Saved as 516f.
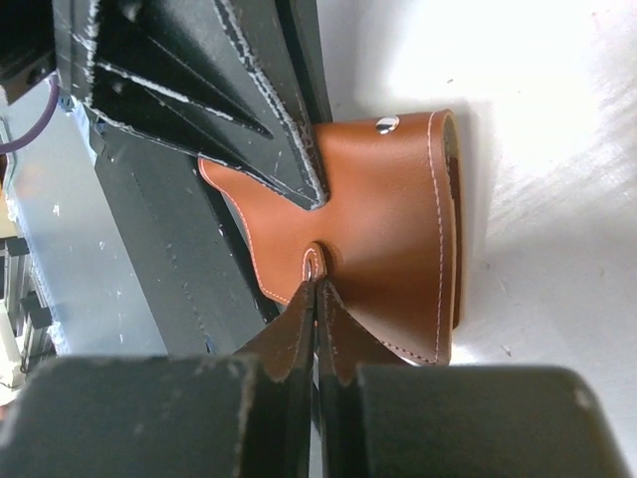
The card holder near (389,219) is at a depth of 13 cm.
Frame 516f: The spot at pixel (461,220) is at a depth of 13 cm.
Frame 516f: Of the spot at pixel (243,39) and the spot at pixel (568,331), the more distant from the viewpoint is the spot at pixel (568,331).
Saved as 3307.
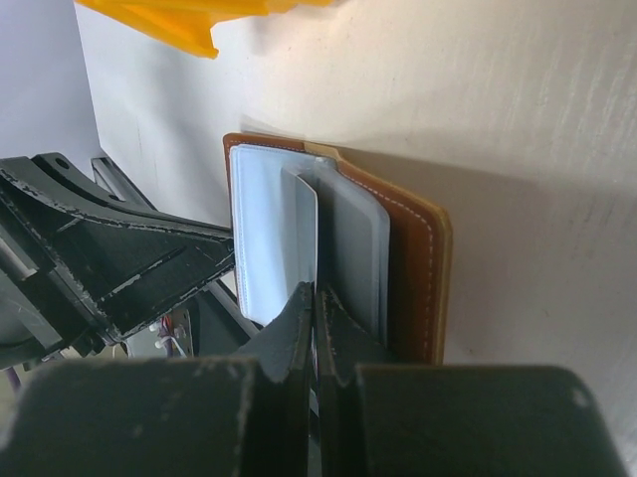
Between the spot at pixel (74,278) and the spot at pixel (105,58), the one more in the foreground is the spot at pixel (74,278).
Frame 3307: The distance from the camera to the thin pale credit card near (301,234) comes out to 16 cm.
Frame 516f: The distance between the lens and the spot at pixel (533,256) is 12 cm.
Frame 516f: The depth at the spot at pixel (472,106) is 12 cm.
